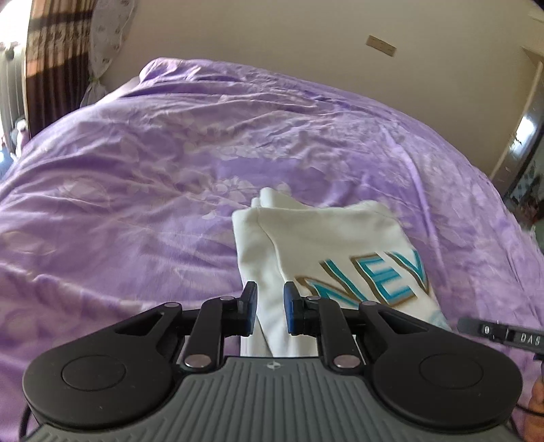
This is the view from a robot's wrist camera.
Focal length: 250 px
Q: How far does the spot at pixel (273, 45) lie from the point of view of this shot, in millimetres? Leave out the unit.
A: 1449
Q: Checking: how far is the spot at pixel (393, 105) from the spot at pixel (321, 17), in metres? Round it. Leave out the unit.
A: 0.92
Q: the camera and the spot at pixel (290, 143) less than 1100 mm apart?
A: Yep.
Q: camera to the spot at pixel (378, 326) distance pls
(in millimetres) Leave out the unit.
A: 77
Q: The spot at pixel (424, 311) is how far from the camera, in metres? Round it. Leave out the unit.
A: 0.24
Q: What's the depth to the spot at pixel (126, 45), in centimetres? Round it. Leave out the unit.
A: 124
